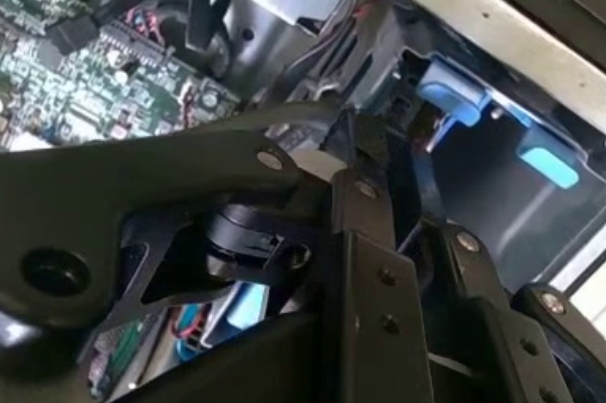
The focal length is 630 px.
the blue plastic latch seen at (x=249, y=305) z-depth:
17.6 cm.
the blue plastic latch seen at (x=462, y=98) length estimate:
1.6 cm.
